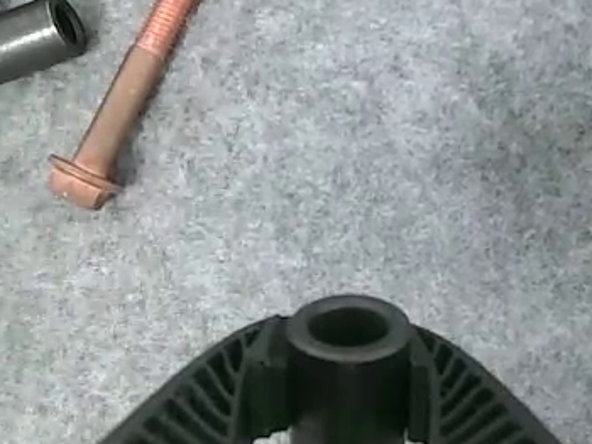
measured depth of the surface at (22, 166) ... 23.5 centimeters
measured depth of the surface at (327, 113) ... 20.9 centimeters
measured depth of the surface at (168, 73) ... 22.2 centimeters
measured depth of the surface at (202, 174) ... 21.8 centimeters
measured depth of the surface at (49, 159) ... 21.6 centimeters
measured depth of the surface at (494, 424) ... 10.0 centimeters
